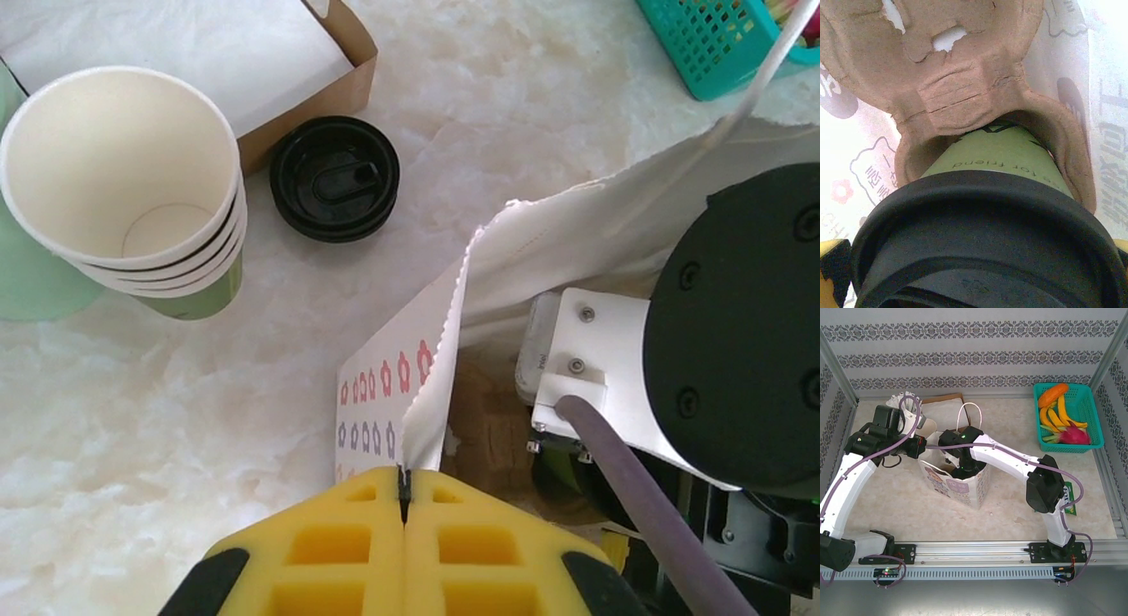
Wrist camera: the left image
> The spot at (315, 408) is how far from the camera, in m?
0.344 m
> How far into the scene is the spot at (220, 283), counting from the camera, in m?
0.272 m
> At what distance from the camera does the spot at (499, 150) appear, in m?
0.426 m
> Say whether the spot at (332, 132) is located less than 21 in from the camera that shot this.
yes
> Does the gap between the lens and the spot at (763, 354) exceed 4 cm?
yes
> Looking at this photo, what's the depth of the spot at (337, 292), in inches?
14.4 in
